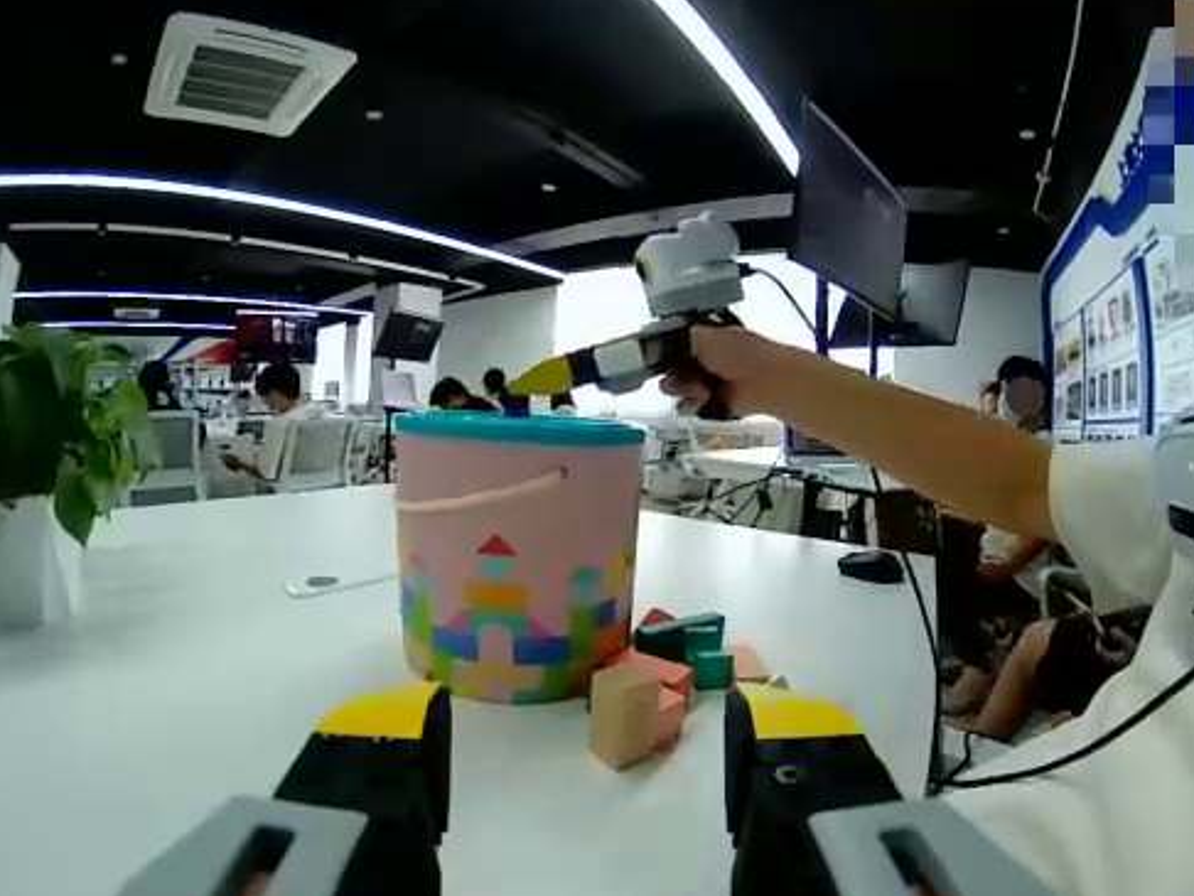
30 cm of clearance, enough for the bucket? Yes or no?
Yes
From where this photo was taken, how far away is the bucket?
32.7 cm
